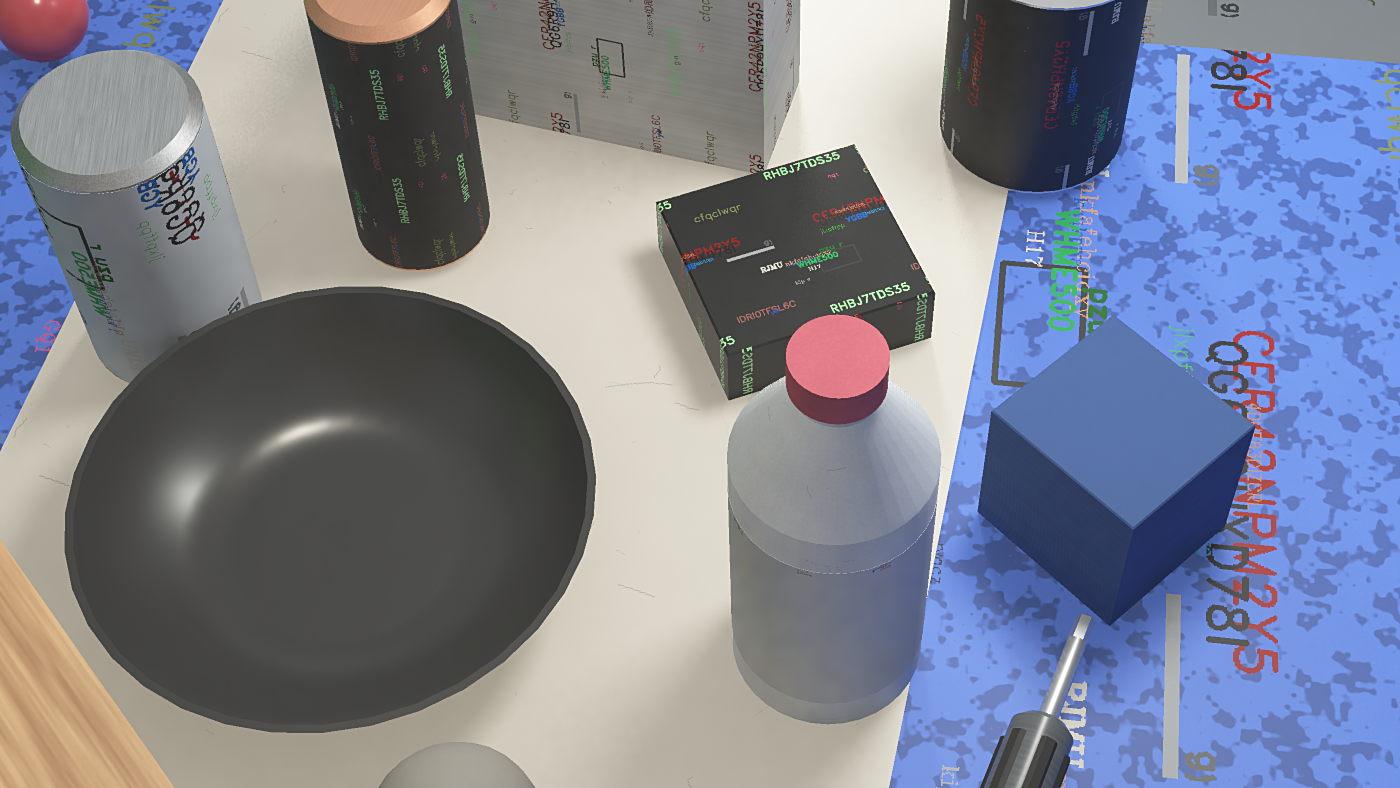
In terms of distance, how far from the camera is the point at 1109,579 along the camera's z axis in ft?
2.509

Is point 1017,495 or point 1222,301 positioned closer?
point 1017,495

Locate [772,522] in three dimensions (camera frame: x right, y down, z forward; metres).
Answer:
(0.022, 0.038, 0.674)

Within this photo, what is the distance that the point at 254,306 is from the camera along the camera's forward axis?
828 mm

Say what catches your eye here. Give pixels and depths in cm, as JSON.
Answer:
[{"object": "block", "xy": [1112, 468], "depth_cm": 74.6}]

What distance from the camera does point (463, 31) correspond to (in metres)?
0.891

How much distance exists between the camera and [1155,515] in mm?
740

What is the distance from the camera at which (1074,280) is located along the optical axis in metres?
0.874

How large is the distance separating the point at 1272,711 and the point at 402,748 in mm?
296

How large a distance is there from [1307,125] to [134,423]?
1.572 feet

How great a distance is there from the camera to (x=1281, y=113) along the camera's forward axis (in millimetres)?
922

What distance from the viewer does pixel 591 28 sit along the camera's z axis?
867 mm

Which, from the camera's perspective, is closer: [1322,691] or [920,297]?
[1322,691]

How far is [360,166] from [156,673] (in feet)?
0.673

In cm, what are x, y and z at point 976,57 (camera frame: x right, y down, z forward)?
(10.4, -12.7, 85.0)

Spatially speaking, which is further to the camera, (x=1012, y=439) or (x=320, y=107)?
(x=320, y=107)

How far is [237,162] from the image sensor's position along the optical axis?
0.919 meters

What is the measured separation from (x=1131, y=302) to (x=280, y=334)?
32.4 cm
